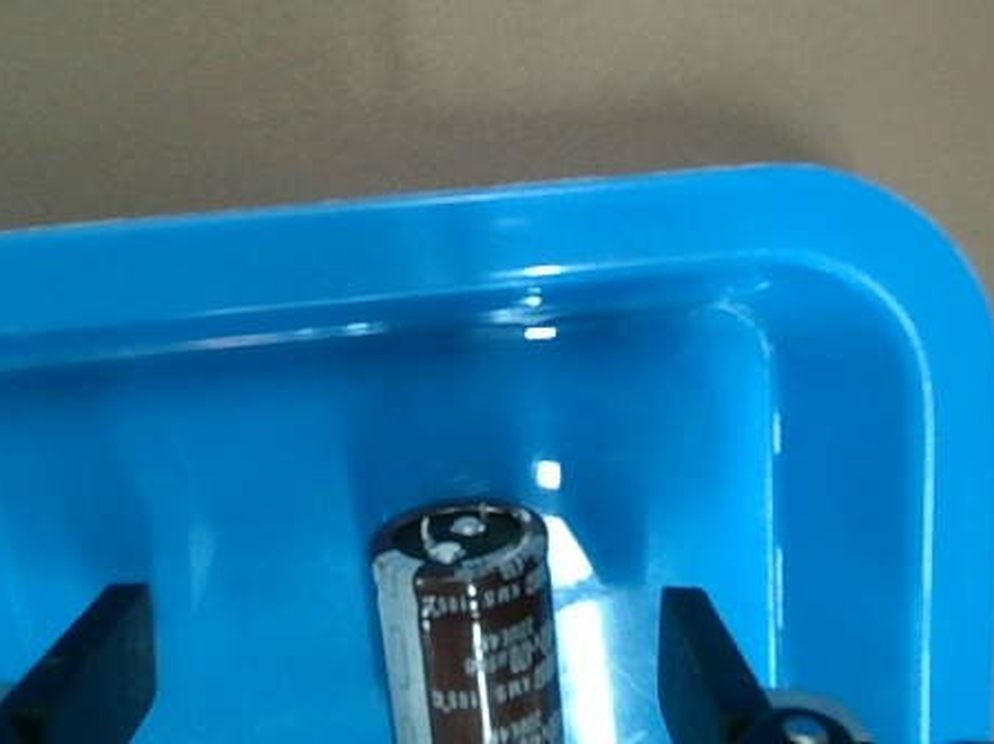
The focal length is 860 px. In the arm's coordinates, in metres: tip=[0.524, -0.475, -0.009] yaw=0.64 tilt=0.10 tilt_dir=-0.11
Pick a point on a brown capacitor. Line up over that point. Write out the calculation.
Brown capacitor: pixel (472, 654)
Where the gripper would land: (407, 634)
Offset right in the picture: about 0.009 m
Offset up in the picture: about 0.014 m, ignoring height (the point only appears below the landing spot because of the viewpoint)
Picture right, in the arm's axes = (cos(yaw), sin(yaw)) = (cos(0.64), sin(0.64)) = (0.802, 0.597)
Picture up, in the arm's axes = (-sin(yaw), cos(yaw)) = (-0.597, 0.802)
Move = offset right * picture right + offset up * picture up = 0.009 * (0.802, 0.597) + 0.014 * (-0.597, 0.802) = (-0.001, 0.017) m
Target = tip + move = (0.524, -0.475) + (-0.001, 0.017) = (0.523, -0.458) m
Distance to move = sqrt((-0.001)^2 + 0.017^2) = 0.017 m
Lined up to begin with (within 0.02 m)? 0.017 < 0.02, so yes
